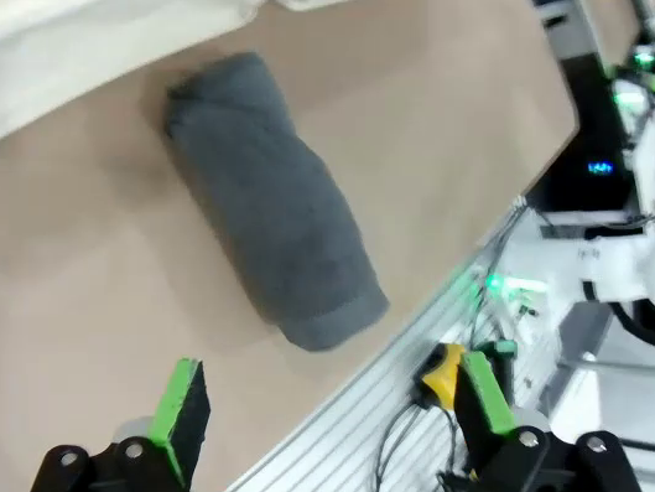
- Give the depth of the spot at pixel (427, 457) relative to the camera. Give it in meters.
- About 0.682 m.
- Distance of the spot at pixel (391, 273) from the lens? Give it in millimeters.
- About 437 mm.
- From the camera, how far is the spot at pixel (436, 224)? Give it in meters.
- About 0.480 m.
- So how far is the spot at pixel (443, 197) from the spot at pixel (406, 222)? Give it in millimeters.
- About 70 mm.
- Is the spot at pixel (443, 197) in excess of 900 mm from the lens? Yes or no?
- No.
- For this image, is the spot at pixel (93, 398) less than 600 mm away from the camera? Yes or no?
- Yes.
